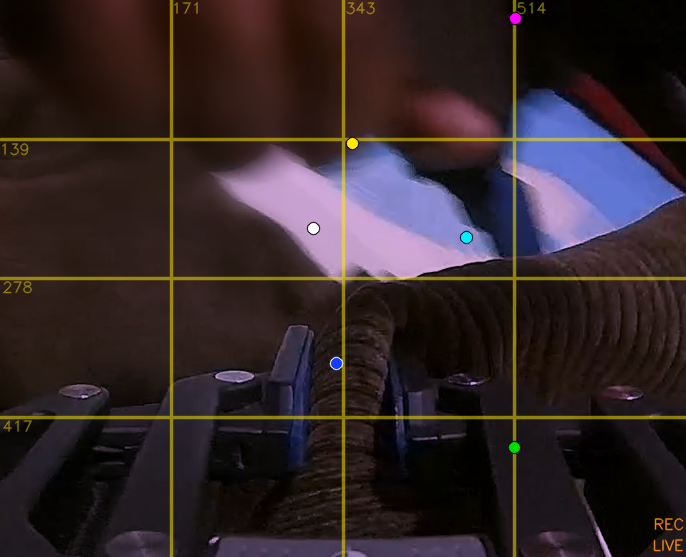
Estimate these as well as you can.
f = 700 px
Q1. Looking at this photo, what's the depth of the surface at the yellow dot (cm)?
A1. Approx. 12.1 centimeters.

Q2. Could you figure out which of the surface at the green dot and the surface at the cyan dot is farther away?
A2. The surface at the cyan dot.

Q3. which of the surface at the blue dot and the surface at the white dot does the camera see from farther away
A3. The surface at the white dot.

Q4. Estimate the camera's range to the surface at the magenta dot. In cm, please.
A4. Approx. 13.0 centimeters.

